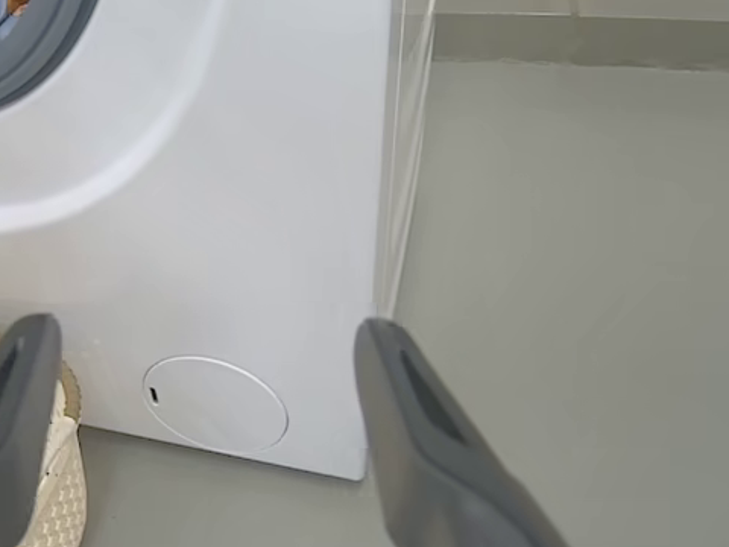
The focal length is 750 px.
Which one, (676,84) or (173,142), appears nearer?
(173,142)

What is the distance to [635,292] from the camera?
72.6 cm

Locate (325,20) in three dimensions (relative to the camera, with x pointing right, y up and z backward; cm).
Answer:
(-1.6, 11.3, -32.9)

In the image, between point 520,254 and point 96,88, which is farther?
point 520,254

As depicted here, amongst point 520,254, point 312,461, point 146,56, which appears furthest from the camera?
point 520,254

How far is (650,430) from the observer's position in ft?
2.037

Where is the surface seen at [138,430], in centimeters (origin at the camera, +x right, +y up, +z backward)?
(-16.9, -12.1, -55.1)

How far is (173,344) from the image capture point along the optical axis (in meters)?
0.484

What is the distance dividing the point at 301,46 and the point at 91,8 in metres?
0.112

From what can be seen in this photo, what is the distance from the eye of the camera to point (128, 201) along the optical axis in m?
0.408

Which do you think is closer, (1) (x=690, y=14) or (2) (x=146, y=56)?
(2) (x=146, y=56)

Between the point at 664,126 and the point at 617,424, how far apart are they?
0.429m

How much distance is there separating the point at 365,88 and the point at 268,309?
6.29 inches

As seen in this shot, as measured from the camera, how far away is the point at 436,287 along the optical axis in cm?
72.4

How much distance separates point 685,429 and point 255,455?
31.9 cm

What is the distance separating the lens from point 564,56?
3.312 ft

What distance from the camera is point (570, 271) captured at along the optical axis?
74.4 cm

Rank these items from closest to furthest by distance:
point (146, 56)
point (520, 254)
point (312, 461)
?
1. point (146, 56)
2. point (312, 461)
3. point (520, 254)

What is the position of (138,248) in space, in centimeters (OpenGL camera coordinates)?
(-13.4, 1.5, -43.1)

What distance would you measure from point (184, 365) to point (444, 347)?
0.255 metres

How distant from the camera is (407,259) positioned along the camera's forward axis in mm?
749

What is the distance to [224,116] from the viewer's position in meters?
0.366

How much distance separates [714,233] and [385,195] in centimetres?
49.4
